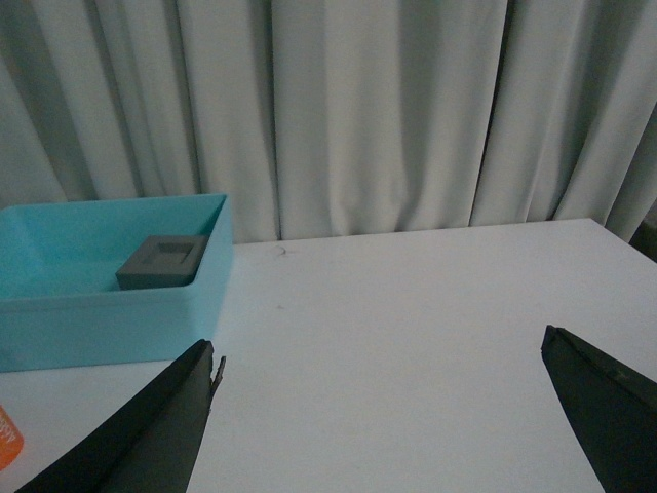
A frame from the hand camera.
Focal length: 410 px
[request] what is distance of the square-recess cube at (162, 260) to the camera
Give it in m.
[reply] 0.492 m
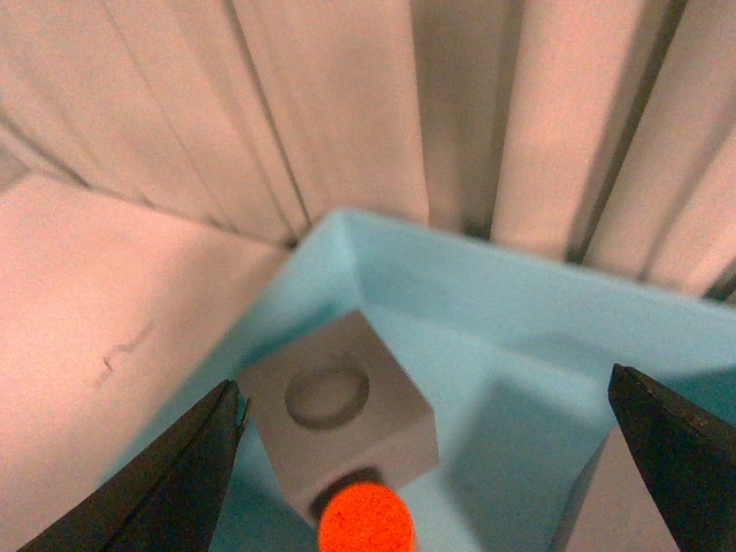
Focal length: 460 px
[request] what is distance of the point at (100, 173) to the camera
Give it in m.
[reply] 0.515 m
